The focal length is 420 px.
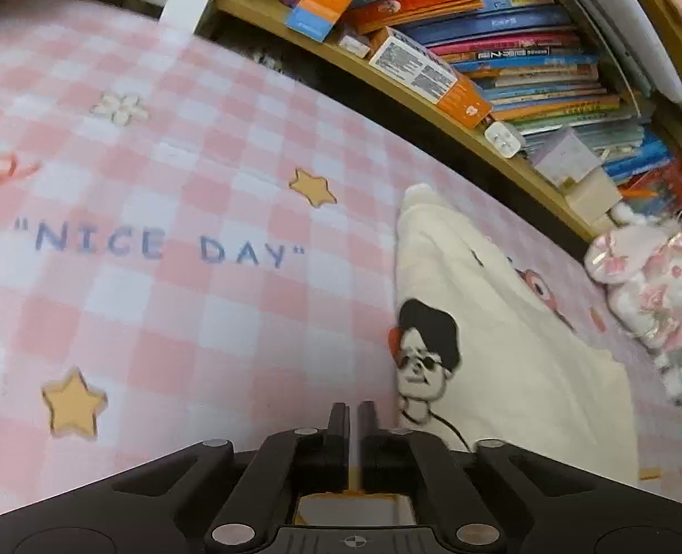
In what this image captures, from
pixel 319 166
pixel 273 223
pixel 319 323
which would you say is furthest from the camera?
pixel 319 166

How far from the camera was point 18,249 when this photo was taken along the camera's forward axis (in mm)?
140

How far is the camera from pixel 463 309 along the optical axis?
9.23 inches

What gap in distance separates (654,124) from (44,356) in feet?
2.594

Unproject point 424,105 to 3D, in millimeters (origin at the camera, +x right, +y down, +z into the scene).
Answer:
(84, -179, 401)

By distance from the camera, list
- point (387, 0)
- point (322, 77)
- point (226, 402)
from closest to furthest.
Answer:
1. point (226, 402)
2. point (387, 0)
3. point (322, 77)

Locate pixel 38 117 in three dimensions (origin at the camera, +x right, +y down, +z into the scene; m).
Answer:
(-0.175, -0.096, 0.182)

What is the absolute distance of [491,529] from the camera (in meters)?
0.056

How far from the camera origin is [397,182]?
13.53 inches

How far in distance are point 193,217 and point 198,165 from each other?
0.138 ft

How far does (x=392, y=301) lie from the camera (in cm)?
24.9

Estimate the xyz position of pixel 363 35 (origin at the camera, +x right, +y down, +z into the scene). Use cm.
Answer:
(2.1, -25.4, 38.5)

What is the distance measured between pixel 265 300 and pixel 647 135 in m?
0.626

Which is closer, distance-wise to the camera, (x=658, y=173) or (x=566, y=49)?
(x=566, y=49)

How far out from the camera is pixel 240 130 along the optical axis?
270 millimetres

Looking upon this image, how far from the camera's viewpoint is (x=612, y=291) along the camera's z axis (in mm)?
495

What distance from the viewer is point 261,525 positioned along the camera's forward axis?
0.059 metres

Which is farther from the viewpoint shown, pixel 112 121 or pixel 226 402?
pixel 112 121

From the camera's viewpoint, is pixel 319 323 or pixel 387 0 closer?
pixel 319 323

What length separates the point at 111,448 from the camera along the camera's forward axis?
0.122 metres

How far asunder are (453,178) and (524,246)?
0.356ft

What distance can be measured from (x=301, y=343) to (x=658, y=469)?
0.464m

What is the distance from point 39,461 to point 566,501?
0.500 ft
